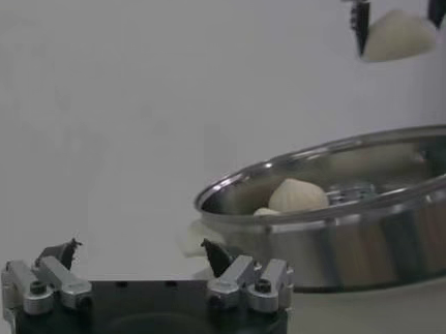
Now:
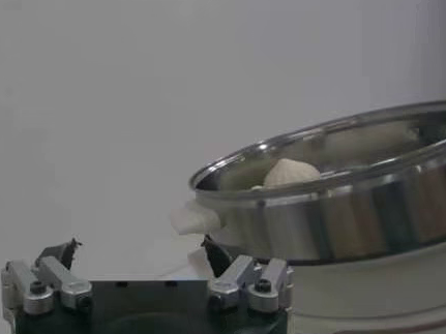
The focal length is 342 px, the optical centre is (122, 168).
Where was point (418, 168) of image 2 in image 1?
[427, 198]
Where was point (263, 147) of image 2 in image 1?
[268, 165]
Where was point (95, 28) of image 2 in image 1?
[101, 42]
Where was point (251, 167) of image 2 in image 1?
[256, 185]
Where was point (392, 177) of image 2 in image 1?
[401, 207]
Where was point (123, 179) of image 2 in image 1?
[127, 193]
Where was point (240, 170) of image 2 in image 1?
[245, 188]
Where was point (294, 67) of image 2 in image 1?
[298, 82]
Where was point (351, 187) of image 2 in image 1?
[359, 216]
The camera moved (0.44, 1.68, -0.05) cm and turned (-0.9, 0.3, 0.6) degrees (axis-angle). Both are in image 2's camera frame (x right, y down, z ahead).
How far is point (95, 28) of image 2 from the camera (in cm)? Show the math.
Same point in image 1: (101, 42)
Lens distortion: small
Corrected for the turn = (101, 42) rotated by (0.9, -0.3, -0.6) degrees = (98, 36)
Disparity in y = 36 - 28 = 8 px, too small to triangulate
Depth ≈ 65.1 cm
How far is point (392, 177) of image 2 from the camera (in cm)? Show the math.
Same point in image 1: (401, 207)
Lens distortion: small
Corrected for the turn = (401, 207) rotated by (0.9, -0.3, -0.6) degrees = (398, 199)
Disparity in y = 199 - 177 = 22 px
Pixels from centre = 199 - 168 = 31 px
Depth = (focal length × move down - pixels from centre × move ahead) / disparity = (342 × 1.68 - 31 × (-0.05)) / 22 = (574.56 - (-1.55)) / 22 = 576.11 / 22 = 26.2 cm
